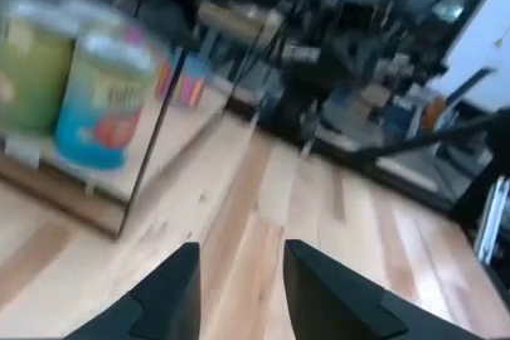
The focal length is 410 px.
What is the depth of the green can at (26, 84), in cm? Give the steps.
Physical size ≈ 10.8 cm
Edges: (16, 130), (46, 3)
Apparent size = √((46 − 16)² + (130 − 3)²) = 130 px
Depth = focal length × physical size ÷ apparent size = 410 × 10.8 ÷ 130 = 34.1 cm
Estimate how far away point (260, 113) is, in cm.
76.2
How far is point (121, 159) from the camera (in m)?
0.367
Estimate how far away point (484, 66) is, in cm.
354.7
